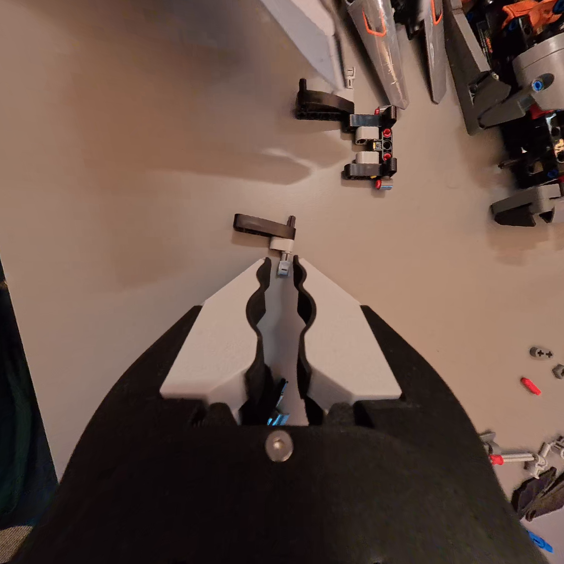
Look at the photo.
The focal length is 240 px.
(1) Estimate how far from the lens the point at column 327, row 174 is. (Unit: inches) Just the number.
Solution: 6.4
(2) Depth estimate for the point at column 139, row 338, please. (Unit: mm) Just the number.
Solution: 149
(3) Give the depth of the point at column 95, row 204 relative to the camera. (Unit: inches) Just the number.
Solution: 5.8
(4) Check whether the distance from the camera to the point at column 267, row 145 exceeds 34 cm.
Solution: no
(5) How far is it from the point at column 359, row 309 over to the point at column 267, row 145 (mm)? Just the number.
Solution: 126
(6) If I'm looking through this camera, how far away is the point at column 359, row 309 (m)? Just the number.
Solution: 0.093
